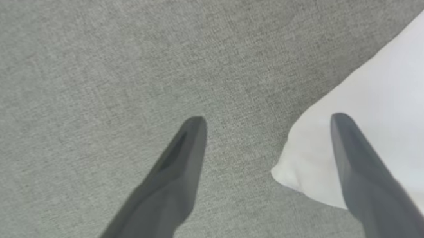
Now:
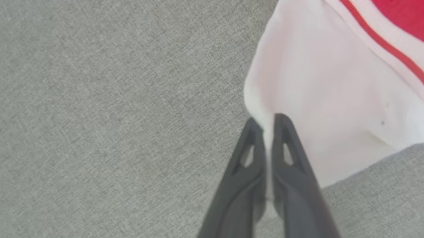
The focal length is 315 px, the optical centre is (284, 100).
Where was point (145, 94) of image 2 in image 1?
[218, 73]
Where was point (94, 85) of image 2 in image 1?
[150, 46]
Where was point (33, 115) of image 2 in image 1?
[57, 62]
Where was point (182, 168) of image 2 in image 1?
[247, 169]
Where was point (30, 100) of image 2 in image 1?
[56, 41]
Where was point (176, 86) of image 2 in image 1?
[262, 74]
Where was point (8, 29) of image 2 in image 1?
out of view
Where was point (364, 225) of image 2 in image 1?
out of view
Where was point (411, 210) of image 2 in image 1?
out of view
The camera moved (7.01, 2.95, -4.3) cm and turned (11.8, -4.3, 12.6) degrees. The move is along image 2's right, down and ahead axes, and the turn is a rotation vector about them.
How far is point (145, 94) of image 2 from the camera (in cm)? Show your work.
Match in image 1: (218, 73)
Lens distortion: small
Without the rotation = (218, 73) rotated by (-11.8, 4.3, -12.6) degrees = (245, 150)
Disparity in x = 245 - 145 = 100 px
Pixels from centre = 245 - 284 = -39 px
Depth = (focal length * move right - pixels from centre * move ahead) / disparity = (315 * 7.01 - (-39) * (-4.3)) / 100 = (2208.15 - 167.7) / 100 = 2040.45 / 100 = 20.4 cm
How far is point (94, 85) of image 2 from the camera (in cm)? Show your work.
Match in image 1: (150, 46)
Lens distortion: small
Without the rotation = (150, 46) rotated by (-11.8, 4.3, -12.6) degrees = (176, 138)
Disparity in x = 176 - 94 = 82 px
Pixels from centre = 176 - 284 = -108 px
Depth = (focal length * move right - pixels from centre * move ahead) / disparity = (315 * 7.01 - (-108) * (-4.3)) / 82 = (2208.15 - 464.4) / 82 = 1743.75 / 82 = 21.3 cm
